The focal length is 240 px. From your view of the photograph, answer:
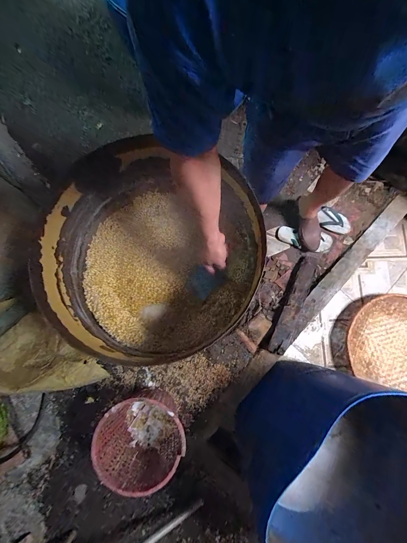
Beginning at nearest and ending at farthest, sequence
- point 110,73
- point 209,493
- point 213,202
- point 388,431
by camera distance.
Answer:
point 213,202 → point 388,431 → point 209,493 → point 110,73

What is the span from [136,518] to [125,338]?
806mm

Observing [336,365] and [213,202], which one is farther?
[336,365]

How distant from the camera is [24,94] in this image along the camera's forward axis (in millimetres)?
1436

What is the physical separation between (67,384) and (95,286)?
439 millimetres

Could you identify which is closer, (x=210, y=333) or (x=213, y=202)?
(x=213, y=202)

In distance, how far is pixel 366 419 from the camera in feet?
3.018

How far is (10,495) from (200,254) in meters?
1.227

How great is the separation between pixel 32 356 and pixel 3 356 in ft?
0.373

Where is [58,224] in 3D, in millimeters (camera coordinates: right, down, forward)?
(-405, -130, 664)

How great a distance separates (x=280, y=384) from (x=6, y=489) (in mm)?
1178

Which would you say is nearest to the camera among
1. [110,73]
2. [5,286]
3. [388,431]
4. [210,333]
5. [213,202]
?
[213,202]

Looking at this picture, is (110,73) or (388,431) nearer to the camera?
(388,431)

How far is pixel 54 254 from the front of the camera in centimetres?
66.2

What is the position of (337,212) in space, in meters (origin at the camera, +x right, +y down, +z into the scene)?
(0.696, -0.307, 1.242)

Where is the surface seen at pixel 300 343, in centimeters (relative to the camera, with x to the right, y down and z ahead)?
(51.3, 37.9, 125.7)

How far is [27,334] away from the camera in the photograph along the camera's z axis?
3.635 feet

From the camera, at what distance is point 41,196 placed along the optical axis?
1.297 metres

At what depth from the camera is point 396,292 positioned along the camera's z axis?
127.6 centimetres

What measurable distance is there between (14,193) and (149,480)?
1.262 metres

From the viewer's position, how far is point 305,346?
1.255 meters

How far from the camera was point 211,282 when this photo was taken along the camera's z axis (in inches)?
32.58
